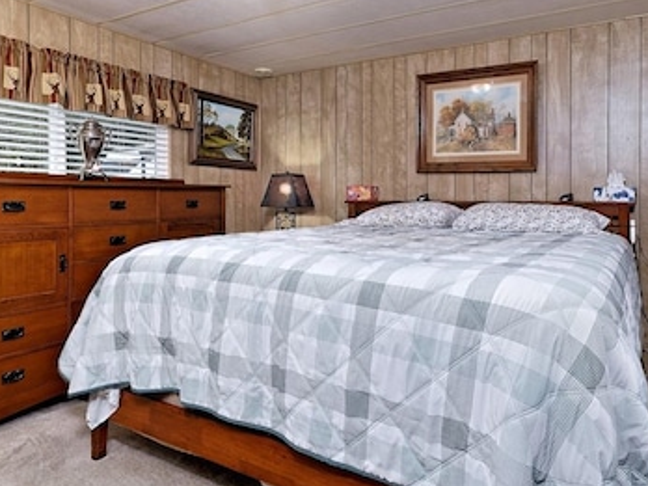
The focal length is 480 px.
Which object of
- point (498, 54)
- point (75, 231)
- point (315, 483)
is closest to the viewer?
point (315, 483)

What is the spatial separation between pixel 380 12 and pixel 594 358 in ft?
8.28

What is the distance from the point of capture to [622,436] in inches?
42.4

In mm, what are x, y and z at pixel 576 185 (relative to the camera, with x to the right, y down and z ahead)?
(1735, -400, 3117)

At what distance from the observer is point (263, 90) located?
4.61m

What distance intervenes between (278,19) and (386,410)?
2.62 meters

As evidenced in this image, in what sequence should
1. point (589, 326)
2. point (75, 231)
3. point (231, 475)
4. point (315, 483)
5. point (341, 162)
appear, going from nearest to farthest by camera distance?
point (589, 326) < point (315, 483) < point (231, 475) < point (75, 231) < point (341, 162)

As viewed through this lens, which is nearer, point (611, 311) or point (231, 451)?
point (611, 311)

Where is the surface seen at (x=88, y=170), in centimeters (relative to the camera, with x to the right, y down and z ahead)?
(-133, -43, 291)

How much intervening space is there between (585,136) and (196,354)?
277cm

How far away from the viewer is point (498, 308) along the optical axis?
118cm

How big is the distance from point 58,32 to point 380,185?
8.04 feet

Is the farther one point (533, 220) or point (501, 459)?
point (533, 220)

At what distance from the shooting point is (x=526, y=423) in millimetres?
1095

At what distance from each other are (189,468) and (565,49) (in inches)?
129

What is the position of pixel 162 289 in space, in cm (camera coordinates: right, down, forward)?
(-59, 16, 191)

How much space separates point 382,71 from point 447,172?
1.04 meters

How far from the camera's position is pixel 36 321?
102 inches

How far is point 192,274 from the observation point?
184 cm

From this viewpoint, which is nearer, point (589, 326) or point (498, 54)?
point (589, 326)

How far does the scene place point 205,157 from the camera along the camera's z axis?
4096 millimetres

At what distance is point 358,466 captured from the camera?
1.42 meters

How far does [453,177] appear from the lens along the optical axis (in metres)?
3.64
